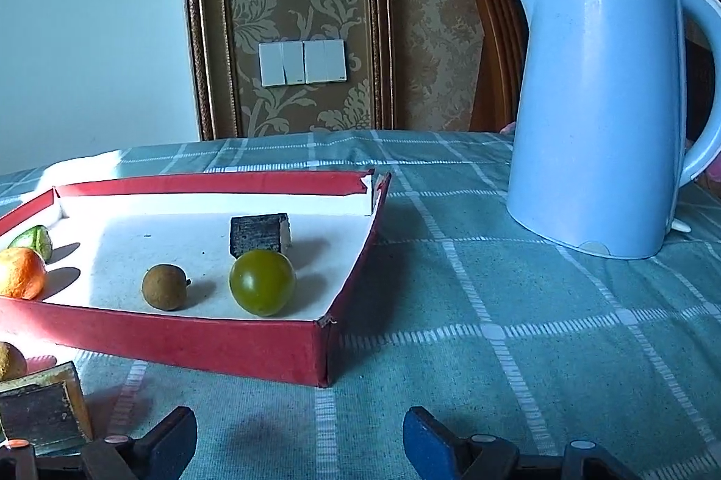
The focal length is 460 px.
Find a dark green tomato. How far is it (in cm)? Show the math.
Position in the image: (262, 276)
Endpoints: (231, 271), (293, 292)
Apparent size = sqrt((293 - 231)^2 + (292 - 271)^2) = 65 px
Physical size: about 3.3 cm
Depth = focal length * physical size / apparent size = 460 * 3.3 / 65 = 23.4 cm
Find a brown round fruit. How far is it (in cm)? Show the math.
Position in the image: (164, 284)
Endpoints: (142, 281), (186, 292)
Apparent size = sqrt((186 - 142)^2 + (292 - 281)^2) = 45 px
Physical size: about 2.6 cm
Depth = focal length * physical size / apparent size = 460 * 2.6 / 45 = 26.6 cm
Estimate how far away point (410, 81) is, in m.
0.94
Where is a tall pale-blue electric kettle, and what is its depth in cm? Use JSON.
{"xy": [601, 163], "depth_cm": 25.9}
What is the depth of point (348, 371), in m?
0.20
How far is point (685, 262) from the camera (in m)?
0.27
